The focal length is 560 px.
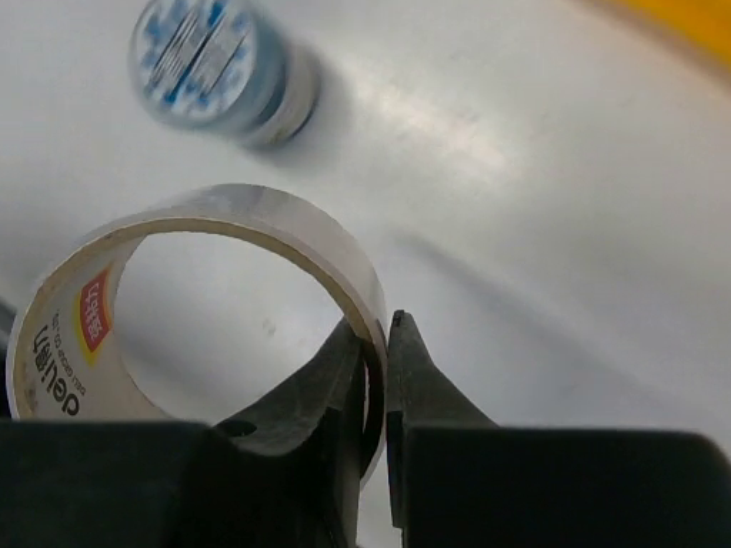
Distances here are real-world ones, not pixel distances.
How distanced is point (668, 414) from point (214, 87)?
267 millimetres

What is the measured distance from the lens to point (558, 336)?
284 millimetres

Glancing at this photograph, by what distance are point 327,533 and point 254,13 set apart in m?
0.23

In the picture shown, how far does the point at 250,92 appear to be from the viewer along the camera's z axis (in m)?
0.24

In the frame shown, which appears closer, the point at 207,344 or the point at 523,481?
the point at 523,481

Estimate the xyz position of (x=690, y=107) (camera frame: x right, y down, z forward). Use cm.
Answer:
(15.6, -8.0, 25.5)

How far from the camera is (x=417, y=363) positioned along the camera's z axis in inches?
4.14

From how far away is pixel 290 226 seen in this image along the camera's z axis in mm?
122

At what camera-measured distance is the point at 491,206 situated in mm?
285

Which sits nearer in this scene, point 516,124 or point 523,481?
point 523,481

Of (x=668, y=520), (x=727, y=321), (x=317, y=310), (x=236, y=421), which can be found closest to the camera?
(x=668, y=520)

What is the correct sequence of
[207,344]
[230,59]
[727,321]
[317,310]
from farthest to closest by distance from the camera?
[207,344], [317,310], [727,321], [230,59]

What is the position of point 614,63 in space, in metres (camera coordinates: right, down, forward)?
(0.121, -0.103, 0.262)

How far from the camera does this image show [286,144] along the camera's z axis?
31.1 cm

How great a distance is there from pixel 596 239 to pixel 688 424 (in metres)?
0.10

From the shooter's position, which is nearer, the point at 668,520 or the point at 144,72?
the point at 668,520

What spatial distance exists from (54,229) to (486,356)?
27.4cm

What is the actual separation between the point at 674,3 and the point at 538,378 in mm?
185

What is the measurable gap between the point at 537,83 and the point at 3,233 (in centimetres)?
33.8

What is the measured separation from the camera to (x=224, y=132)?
257 mm

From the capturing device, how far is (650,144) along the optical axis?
0.26 metres

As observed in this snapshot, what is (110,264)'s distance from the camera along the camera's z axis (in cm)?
14.7

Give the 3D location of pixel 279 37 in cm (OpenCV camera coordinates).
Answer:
(-3.9, -10.8, 25.4)
